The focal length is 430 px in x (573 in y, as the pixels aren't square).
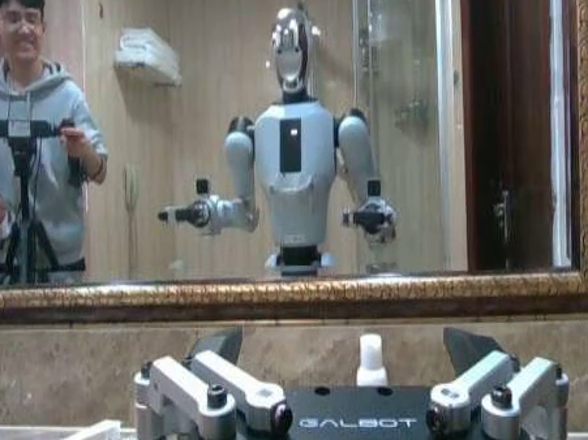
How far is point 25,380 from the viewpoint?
729mm

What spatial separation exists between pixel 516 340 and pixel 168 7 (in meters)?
2.620

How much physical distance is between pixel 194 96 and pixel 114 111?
0.505 m

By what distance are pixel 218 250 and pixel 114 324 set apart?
69.90 inches

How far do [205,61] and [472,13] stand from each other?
165.6 centimetres

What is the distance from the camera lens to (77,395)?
0.711 m

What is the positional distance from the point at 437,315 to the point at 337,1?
6.678 ft

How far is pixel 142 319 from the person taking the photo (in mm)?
693

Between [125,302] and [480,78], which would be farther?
[480,78]

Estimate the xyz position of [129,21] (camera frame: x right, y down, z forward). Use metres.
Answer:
(-0.919, -0.835, 2.399)

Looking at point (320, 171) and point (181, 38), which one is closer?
point (320, 171)

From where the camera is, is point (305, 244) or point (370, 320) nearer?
point (370, 320)

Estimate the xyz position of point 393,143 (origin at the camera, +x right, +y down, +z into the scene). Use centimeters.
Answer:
(58.1, -33.7, 246.2)

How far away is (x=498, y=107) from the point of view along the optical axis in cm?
139.3

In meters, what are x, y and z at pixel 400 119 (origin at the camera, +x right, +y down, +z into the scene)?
(0.627, -0.446, 2.452)

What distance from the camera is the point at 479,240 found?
148.4cm

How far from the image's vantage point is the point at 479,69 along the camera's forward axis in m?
1.479

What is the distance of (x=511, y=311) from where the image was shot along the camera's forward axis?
1.926ft

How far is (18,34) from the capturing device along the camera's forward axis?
152.3 cm

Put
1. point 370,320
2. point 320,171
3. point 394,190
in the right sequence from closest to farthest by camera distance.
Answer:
point 370,320 → point 320,171 → point 394,190

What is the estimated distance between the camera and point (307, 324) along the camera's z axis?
2.105ft

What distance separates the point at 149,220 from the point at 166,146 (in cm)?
40.6

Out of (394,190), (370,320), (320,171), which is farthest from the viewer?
(394,190)
